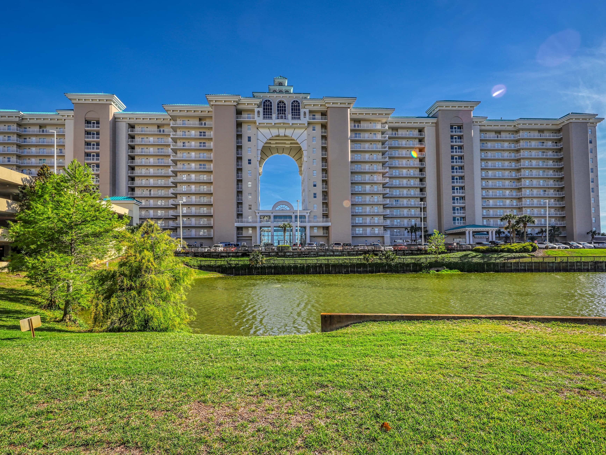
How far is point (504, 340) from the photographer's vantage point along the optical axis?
8639 millimetres

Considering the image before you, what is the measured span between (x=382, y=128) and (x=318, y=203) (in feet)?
71.2

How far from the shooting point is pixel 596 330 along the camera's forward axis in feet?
32.1

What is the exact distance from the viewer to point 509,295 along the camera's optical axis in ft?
72.5

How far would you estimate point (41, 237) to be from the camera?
14336 mm

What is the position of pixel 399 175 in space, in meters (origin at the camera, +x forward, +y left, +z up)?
(77.97, -22.06, 11.92)

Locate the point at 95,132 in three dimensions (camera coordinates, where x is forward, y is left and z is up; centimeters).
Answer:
(6909, 4129, 1898)

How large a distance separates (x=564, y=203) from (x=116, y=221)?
302 feet

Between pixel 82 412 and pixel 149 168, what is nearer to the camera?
pixel 82 412

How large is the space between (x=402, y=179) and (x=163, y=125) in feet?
176

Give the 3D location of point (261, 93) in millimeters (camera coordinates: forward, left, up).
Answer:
(69728, 8391, 27133)

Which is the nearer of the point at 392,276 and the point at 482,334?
the point at 482,334

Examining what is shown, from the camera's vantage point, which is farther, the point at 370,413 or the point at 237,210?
the point at 237,210

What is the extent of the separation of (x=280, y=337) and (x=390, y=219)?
69.9 m

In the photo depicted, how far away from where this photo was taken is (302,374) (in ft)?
21.6

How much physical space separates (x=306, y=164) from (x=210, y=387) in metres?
66.2

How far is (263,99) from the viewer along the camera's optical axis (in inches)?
2703

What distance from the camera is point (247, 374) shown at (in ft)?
22.0

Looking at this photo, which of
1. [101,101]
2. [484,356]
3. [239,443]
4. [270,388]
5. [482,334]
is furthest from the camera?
[101,101]

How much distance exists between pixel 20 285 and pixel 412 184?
237 feet

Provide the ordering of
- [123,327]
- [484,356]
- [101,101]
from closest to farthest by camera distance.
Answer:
[484,356] → [123,327] → [101,101]

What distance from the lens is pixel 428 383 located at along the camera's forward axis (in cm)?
603

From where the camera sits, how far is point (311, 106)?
70.5 metres
